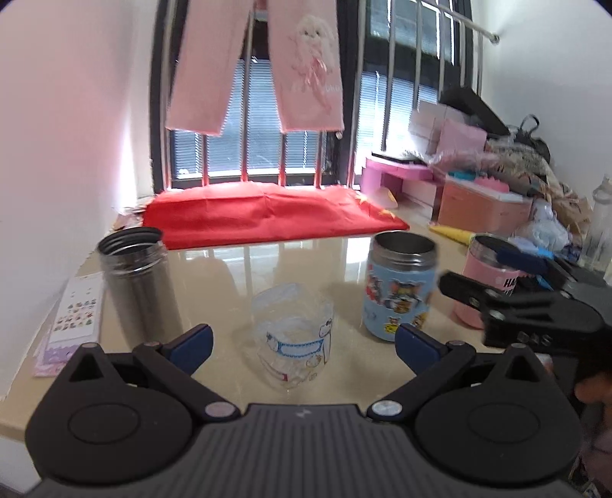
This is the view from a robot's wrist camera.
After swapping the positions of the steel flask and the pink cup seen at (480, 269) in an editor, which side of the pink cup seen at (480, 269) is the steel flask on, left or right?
right

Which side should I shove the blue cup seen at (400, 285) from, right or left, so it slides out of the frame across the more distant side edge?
right

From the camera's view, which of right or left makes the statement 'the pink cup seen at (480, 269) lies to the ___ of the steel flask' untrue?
left

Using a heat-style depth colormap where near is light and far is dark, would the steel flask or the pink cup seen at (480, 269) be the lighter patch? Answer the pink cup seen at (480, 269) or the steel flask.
the steel flask

